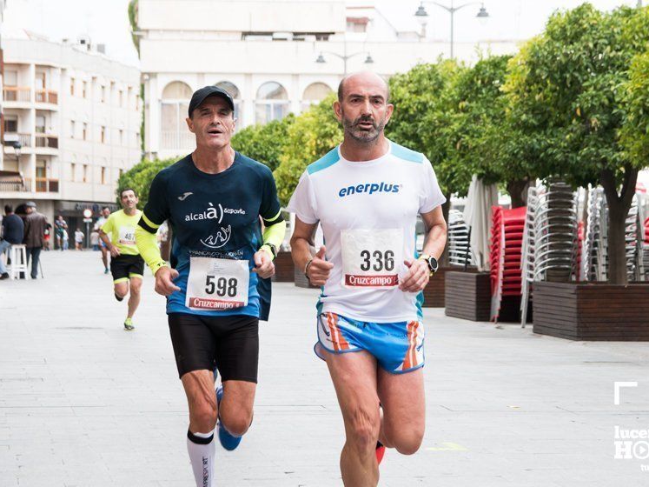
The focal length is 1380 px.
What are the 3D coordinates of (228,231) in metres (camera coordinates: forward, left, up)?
(6.68, 0.47, 0.06)

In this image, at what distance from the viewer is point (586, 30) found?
18663 mm

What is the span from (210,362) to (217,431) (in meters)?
0.89

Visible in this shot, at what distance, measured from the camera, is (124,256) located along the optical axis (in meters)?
17.5

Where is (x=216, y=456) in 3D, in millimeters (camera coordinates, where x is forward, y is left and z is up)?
(7875, 616, -1219)

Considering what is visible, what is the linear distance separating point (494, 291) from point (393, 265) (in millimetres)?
15274

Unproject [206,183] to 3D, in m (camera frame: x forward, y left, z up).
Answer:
(6.65, 0.57, 0.29)

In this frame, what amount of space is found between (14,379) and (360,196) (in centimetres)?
684

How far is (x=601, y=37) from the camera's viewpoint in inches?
729

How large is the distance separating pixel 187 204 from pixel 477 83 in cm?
1818

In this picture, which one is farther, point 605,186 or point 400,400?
point 605,186

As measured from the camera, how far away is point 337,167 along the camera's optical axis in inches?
231

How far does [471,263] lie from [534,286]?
408 inches

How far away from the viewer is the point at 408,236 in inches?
229

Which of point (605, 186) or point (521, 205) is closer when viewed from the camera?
point (605, 186)

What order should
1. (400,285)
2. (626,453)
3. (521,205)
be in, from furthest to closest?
(521,205), (626,453), (400,285)

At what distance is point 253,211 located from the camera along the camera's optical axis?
22.1ft

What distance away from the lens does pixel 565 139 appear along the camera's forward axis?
59.7ft

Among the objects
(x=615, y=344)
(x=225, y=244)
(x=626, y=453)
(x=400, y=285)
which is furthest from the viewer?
(x=615, y=344)

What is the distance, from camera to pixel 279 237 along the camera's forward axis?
698cm

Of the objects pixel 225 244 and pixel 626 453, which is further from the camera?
pixel 626 453

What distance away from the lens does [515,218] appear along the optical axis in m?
20.6

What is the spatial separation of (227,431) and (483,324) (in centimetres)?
1383
